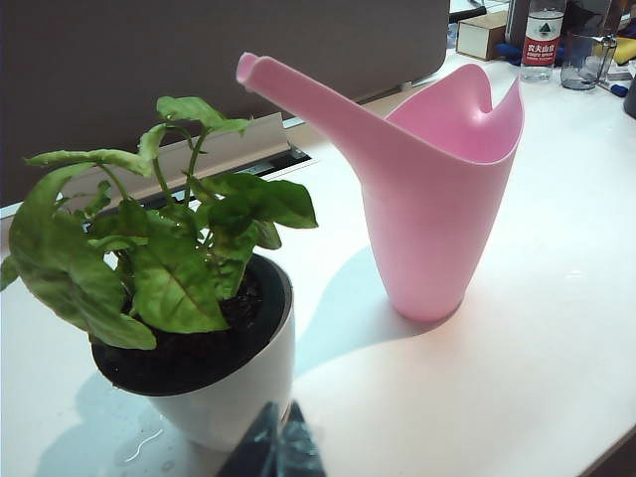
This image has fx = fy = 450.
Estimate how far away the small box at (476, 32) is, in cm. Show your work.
Physical size ~ 11.5 cm
Edges: (458, 30), (503, 36)
Size in pixels = sqrt((503 - 458)**2 + (36 - 30)**2) = 45 px
Depth = focal length * physical size / size in pixels = 450 * 11.5 / 45 = 115.0 cm
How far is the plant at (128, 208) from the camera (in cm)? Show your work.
Physical size ~ 12.4 cm
Edges: (62, 150), (230, 297)
Size in pixels = sqrt((230 - 62)**2 + (297 - 150)**2) = 223 px
Depth = focal length * physical size / size in pixels = 450 * 12.4 / 223 = 25.0 cm
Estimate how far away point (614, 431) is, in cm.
35.4
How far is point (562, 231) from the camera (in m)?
0.556
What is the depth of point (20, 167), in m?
0.647
